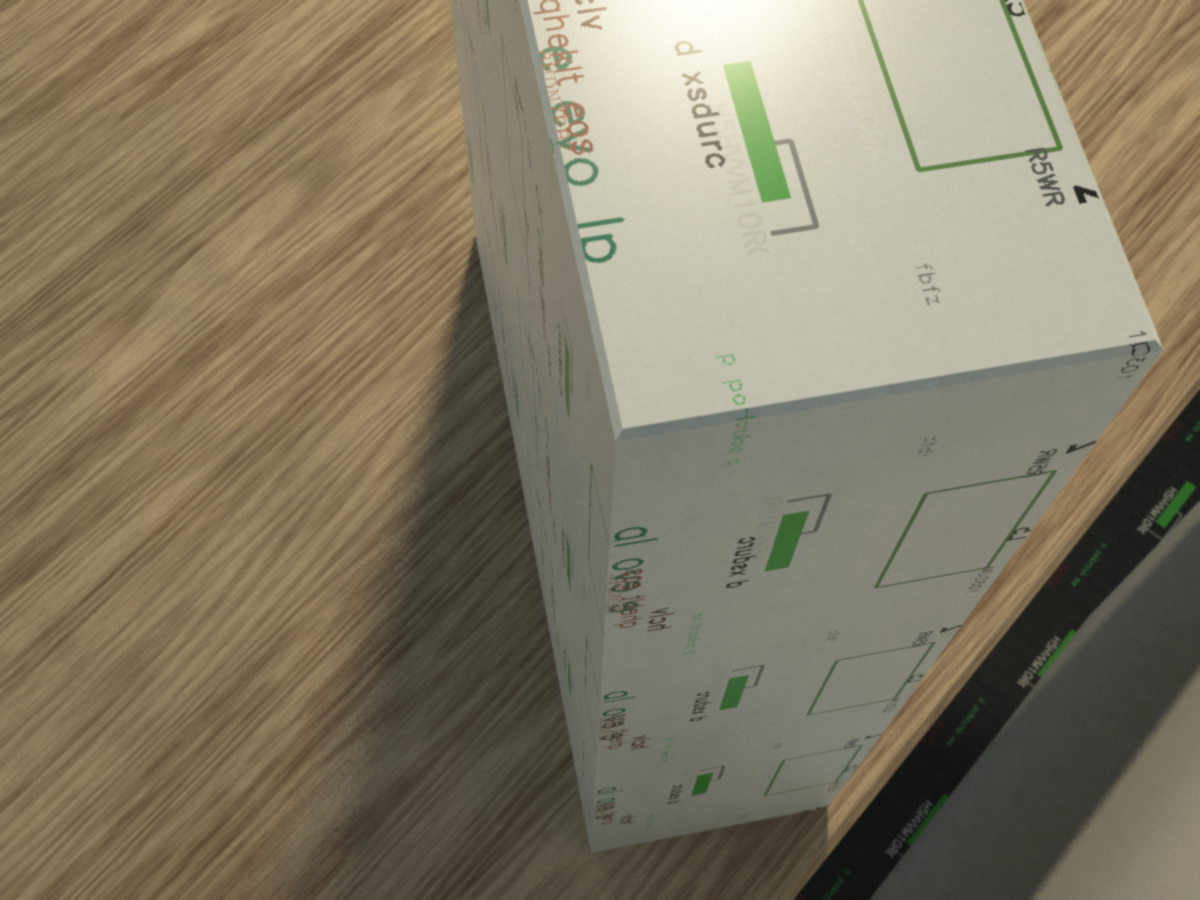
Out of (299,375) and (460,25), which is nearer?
(460,25)

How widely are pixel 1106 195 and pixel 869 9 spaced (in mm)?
268

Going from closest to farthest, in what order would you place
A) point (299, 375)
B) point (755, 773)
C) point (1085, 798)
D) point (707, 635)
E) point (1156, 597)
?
point (707, 635) → point (755, 773) → point (299, 375) → point (1085, 798) → point (1156, 597)

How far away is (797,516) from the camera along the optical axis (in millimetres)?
165

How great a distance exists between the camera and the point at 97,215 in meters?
0.40

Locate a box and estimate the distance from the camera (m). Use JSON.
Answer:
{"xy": [778, 363], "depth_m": 0.141}

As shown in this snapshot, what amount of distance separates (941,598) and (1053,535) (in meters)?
0.17

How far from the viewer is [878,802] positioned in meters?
1.19

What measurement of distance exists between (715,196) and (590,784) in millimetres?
160

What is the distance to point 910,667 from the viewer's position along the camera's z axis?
23.4cm

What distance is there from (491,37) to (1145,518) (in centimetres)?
120.3

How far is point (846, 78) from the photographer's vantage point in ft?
0.51

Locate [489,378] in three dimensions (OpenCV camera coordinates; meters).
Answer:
(-0.028, -0.018, 0.377)

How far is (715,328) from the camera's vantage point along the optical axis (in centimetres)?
14.3

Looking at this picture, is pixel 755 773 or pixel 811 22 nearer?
pixel 811 22

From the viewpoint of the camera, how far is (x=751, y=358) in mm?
141

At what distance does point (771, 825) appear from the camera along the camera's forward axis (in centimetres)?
33.0

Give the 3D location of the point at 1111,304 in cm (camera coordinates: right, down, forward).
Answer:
(4.9, -1.4, 14.5)
